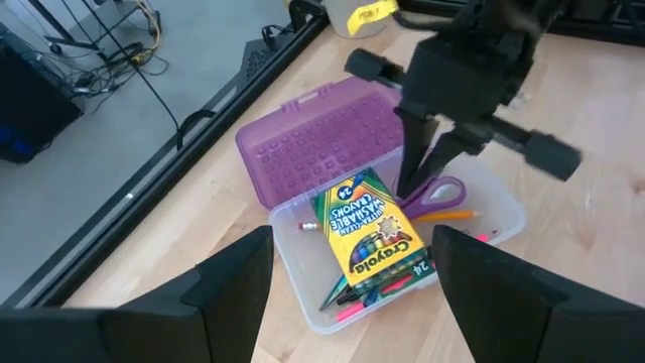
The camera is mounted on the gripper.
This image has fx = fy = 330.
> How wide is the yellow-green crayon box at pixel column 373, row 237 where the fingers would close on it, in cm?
6.8 centimetres
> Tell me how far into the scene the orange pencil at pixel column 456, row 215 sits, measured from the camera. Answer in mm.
327 millimetres
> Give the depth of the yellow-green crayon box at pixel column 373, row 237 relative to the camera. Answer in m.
0.290 metres
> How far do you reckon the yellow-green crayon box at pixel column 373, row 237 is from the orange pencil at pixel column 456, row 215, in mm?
98 millimetres
